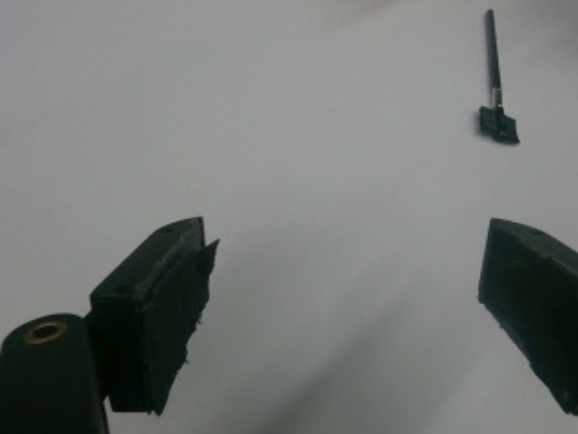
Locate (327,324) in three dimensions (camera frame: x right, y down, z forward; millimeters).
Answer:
(16, 44, 160)

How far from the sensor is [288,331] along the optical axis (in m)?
0.16

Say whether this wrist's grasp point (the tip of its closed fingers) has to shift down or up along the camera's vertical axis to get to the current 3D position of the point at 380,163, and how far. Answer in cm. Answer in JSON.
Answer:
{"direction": "up", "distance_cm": 3.6}

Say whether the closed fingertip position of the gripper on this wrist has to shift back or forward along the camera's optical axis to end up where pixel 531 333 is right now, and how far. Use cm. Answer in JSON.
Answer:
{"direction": "back", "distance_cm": 3.4}

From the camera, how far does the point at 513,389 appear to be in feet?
0.48

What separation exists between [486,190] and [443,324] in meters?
0.09

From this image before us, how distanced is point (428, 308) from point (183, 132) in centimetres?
16.0

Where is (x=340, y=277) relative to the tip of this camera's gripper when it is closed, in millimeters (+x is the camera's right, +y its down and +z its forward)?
(7, 20, 62)

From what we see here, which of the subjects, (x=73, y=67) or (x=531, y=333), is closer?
(x=531, y=333)

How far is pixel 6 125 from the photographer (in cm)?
22.3

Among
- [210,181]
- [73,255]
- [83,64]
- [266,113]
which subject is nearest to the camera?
[73,255]

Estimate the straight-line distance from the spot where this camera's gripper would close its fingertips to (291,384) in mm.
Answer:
68

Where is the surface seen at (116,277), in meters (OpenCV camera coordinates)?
(-0.031, 0.011, 0.072)

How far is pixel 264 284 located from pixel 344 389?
0.175ft

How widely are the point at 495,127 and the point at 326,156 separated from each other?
10.8 centimetres

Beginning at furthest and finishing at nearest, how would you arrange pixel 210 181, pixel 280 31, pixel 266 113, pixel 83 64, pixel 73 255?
pixel 280 31 > pixel 83 64 > pixel 266 113 > pixel 210 181 > pixel 73 255

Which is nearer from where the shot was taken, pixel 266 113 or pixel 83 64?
pixel 266 113

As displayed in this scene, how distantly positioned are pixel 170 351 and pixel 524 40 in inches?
14.07

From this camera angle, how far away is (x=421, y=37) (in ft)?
0.99

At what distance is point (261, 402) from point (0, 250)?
0.431 ft

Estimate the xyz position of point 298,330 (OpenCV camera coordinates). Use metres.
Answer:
(0.004, 0.046, 0.159)

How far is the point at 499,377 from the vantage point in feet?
0.49

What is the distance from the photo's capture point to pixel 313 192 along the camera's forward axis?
0.20m

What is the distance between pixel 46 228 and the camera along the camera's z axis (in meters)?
0.18

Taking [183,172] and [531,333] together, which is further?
[183,172]

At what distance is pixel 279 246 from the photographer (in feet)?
0.60

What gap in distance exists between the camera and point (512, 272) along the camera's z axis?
0.274ft
